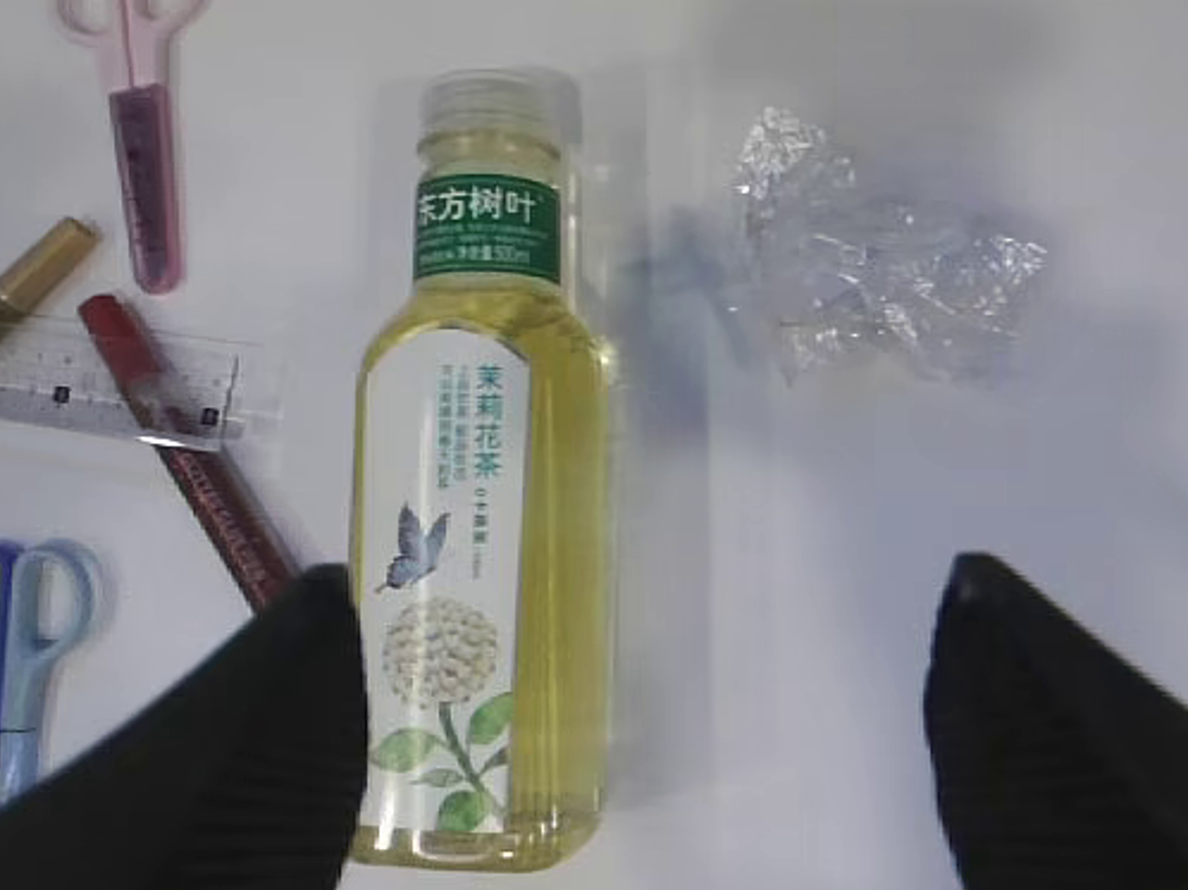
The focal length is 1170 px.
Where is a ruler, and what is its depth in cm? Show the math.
Position in the image: (44, 378)
Edges: (54, 424), (69, 321)
Apparent size = √((69 − 54)² + (424 − 321)²) = 104 px
True size ≈ 3.4 cm
Depth = focal length × true size ÷ apparent size = 1170 × 3.4 ÷ 104 = 38.2 cm
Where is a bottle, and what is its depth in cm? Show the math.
Position in the image: (480, 557)
Edges: (477, 72), (484, 869)
Apparent size = √((484 − 477)² + (869 − 72)²) = 797 px
True size ≈ 20.2 cm
Depth = focal length × true size ÷ apparent size = 1170 × 20.2 ÷ 797 = 29.7 cm
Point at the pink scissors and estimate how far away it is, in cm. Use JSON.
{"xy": [134, 39], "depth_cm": 39.6}
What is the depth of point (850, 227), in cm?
31.6
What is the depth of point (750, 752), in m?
0.323
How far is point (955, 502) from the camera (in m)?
0.325
